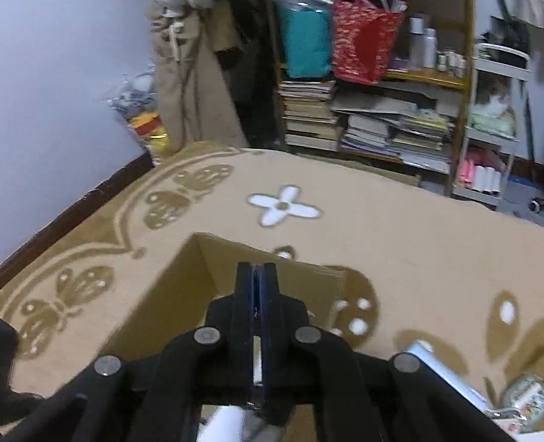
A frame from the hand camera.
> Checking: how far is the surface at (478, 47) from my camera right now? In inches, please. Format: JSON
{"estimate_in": 27.2}
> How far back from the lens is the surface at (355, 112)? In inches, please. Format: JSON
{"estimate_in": 42.0}
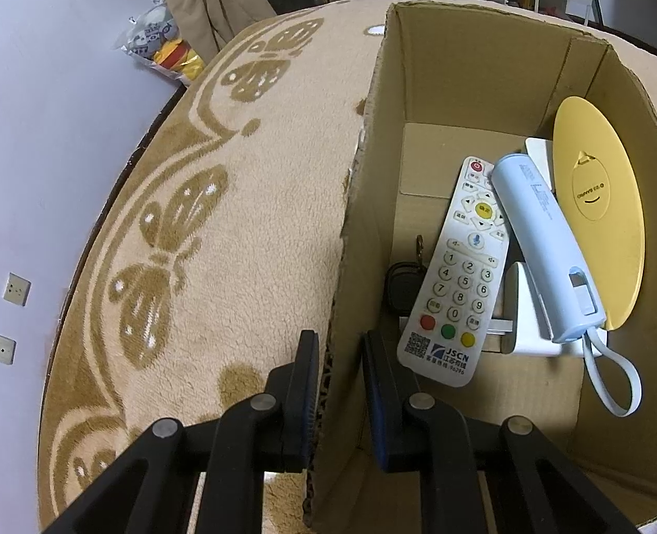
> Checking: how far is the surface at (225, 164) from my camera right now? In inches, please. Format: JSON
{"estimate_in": 11.1}
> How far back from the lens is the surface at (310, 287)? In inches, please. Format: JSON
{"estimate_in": 8.2}
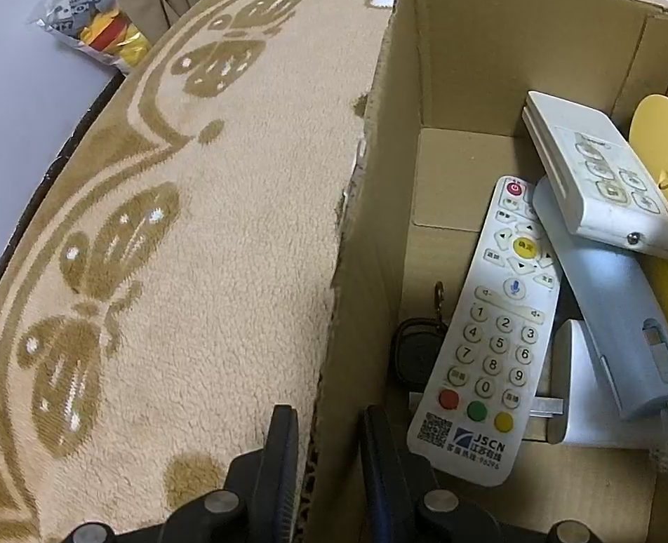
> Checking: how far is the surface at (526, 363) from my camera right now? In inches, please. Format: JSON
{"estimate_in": 6.0}
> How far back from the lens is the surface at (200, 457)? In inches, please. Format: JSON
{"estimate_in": 7.5}
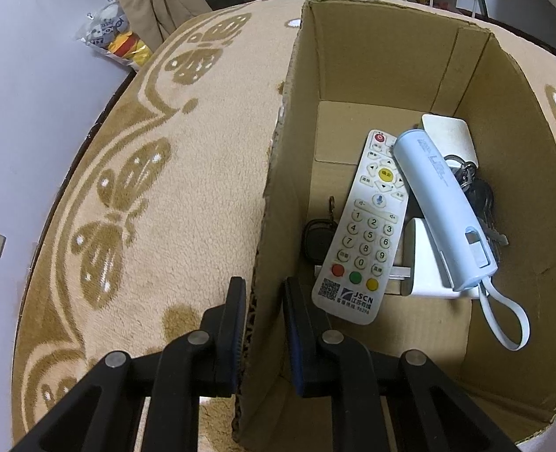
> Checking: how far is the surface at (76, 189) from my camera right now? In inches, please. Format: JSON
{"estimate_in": 11.5}
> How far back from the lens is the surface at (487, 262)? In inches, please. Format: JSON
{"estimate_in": 4.6}
